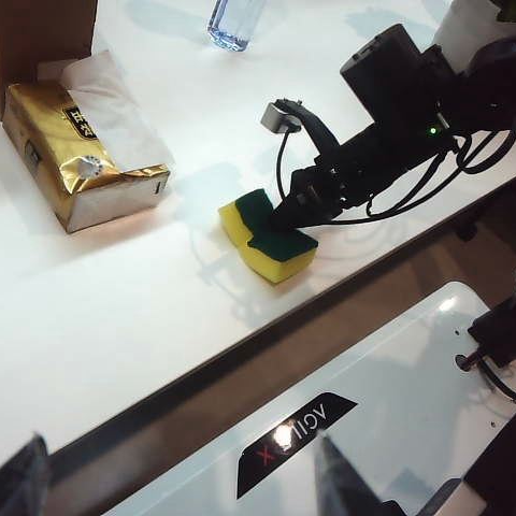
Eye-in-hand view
After a vertical cut through the gripper's center, which piece, right or left, should I keep to get rid of the sponge?
A) left
B) right
Answer: A
If air were blown at the tissue pack from the outside inward toward the photo's middle, which way would the tissue pack be pushed, left or right?
A) right
B) left
Answer: A
Suppose the tissue pack is pushed on its right side, camera view. Does it slide toward the sponge?
A) no
B) yes
Answer: A
